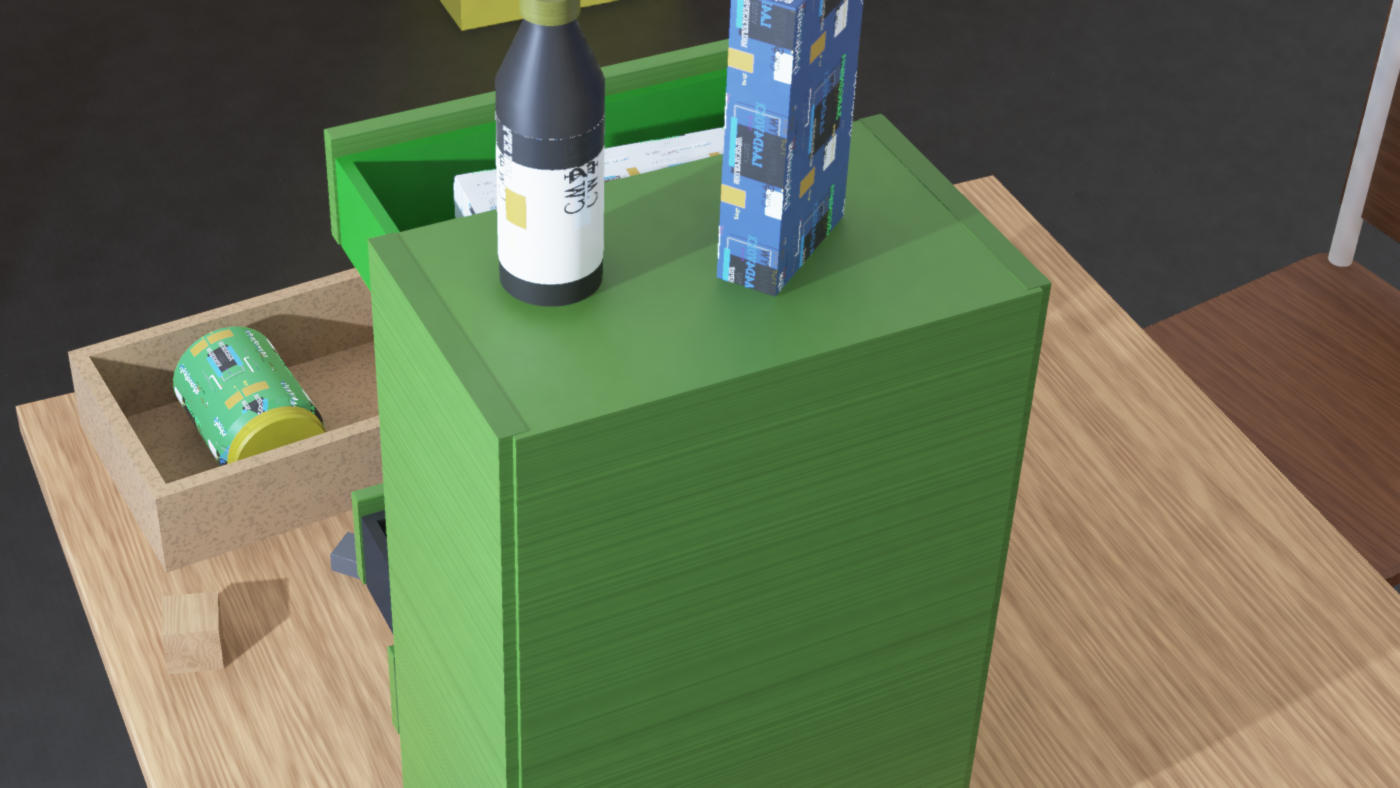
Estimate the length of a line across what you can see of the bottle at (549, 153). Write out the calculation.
Real span ~ 5.5 cm
Edge pixels: (496, 153), (604, 153)
Span in pixels = 604 - 496 = 108 px
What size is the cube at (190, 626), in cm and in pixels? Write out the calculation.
Real span ~ 5.7 cm
Edge pixels: (188, 594), (195, 671)
Span in pixels = sqrt((195 - 188)**2 + (671 - 594)**2) = 77 px
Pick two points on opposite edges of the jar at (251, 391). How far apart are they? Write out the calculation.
Real span ~ 8.5 cm
Edge pixels: (196, 427), (288, 369)
Span in pixels = sqrt((288 - 196)**2 + (427 - 369)**2) = 109 px
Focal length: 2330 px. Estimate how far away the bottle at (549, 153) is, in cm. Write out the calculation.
Depth = focal length * real span / span in pixels = 2330 * 5.5 / 108 = 118.7 cm
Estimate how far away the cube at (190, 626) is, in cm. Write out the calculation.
Depth = focal length * real span / span in pixels = 2330 * 5.7 / 77 = 172.5 cm
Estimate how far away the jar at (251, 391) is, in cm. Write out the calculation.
Depth = focal length * real span / span in pixels = 2330 * 8.5 / 109 = 181.7 cm
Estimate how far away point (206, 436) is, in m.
1.826
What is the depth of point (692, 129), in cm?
149.1
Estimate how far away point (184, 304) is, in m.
3.370
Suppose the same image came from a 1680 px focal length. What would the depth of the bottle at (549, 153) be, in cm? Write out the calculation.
Depth = focal length * real span / span in pixels = 1680 * 5.5 / 108 = 85.6 cm
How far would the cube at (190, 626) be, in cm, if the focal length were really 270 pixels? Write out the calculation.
Depth = focal length * real span / span in pixels = 270 * 5.7 / 77 = 20.0 cm
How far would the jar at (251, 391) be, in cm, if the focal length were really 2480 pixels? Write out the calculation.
Depth = focal length * real span / span in pixels = 2480 * 8.5 / 109 = 193.4 cm
